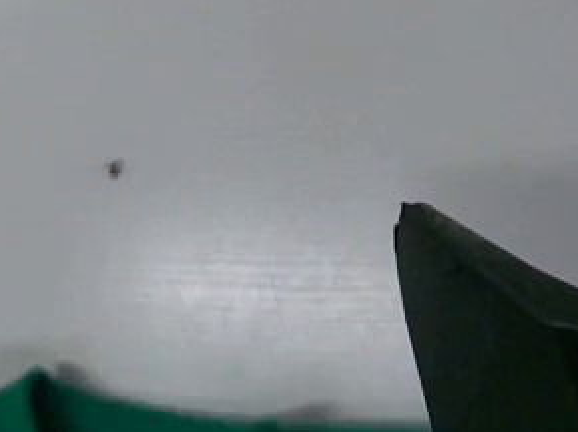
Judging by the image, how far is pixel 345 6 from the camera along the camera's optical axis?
13.97 inches

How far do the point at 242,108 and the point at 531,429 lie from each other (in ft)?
0.949

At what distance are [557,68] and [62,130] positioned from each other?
24.4 cm

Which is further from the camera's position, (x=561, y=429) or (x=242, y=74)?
(x=242, y=74)

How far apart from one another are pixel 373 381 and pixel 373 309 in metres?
0.030

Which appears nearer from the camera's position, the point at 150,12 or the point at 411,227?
the point at 411,227

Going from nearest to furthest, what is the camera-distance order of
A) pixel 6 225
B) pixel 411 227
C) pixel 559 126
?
pixel 411 227 < pixel 559 126 < pixel 6 225

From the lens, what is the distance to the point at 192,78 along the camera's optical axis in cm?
38.1

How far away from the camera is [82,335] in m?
0.396

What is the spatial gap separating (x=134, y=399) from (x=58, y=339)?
0.053 m

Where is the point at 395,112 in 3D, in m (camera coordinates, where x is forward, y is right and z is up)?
(0.346, 0.045, 0.046)

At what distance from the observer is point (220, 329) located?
0.370m

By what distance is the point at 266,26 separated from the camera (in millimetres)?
368

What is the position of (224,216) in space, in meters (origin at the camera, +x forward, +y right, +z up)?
(0.372, -0.032, 0.000)

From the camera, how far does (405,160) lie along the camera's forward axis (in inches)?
13.55

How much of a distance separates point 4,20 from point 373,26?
21.5 centimetres

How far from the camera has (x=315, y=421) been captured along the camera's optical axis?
35.3 centimetres

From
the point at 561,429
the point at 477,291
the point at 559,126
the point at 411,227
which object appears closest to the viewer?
the point at 561,429

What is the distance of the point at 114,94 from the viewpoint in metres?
0.396

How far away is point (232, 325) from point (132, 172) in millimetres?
92

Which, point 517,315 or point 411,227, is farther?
point 411,227

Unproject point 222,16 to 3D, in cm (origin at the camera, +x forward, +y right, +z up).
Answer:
(37.6, -3.4, 9.8)

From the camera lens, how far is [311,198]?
358 millimetres
